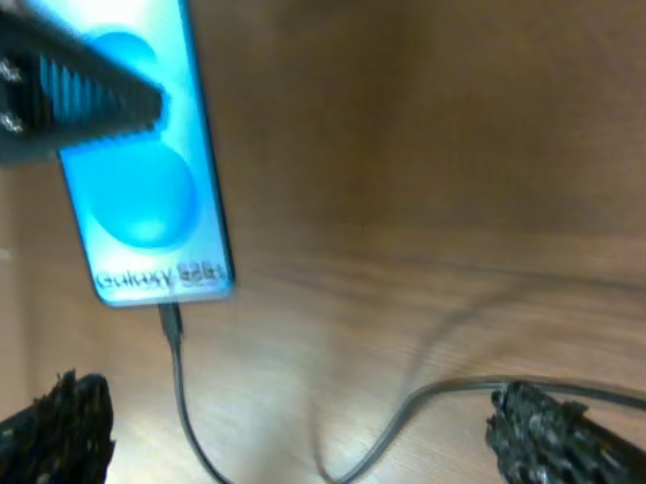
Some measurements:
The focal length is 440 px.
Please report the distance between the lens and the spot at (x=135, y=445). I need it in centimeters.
Around 46.9 cm
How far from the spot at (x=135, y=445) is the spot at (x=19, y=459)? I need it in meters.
Around 0.475 m
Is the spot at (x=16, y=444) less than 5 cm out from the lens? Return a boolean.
False
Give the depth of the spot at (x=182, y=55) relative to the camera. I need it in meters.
Around 0.189 m
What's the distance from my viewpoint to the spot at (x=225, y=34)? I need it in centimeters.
Around 30.3 cm
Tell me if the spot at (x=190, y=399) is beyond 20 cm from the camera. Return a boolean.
True
